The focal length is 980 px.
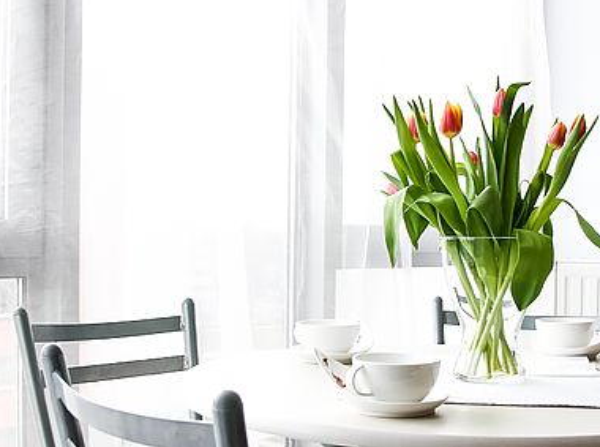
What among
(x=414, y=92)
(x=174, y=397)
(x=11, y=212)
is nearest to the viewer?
(x=174, y=397)

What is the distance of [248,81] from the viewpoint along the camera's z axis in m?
2.61

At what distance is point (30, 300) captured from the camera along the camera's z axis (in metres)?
2.20

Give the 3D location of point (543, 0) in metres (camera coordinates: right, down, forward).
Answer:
(0.89, -0.80, 3.62)

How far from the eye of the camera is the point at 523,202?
172 cm

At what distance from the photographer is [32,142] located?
2.18 metres

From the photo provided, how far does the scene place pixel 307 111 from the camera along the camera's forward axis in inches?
110

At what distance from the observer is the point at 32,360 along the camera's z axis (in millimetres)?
1745

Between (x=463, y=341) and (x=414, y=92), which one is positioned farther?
(x=414, y=92)

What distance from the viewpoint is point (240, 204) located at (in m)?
2.56

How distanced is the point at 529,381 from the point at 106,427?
2.69ft

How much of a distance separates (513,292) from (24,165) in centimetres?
111

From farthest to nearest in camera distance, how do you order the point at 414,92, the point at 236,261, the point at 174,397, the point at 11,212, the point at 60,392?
the point at 414,92, the point at 236,261, the point at 11,212, the point at 174,397, the point at 60,392

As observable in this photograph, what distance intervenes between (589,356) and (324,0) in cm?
136

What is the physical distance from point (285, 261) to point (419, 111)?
1.09 metres

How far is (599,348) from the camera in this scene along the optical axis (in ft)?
6.52

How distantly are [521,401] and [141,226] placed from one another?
3.84 feet

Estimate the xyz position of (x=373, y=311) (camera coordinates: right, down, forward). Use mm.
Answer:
(224, 271, 2970)

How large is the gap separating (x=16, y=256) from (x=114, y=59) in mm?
520

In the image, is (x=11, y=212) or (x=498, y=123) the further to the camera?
(x=11, y=212)

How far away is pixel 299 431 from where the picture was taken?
4.33 ft

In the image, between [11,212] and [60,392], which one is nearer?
[60,392]

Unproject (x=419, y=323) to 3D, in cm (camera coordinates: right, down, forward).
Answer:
(38, 32, 308)
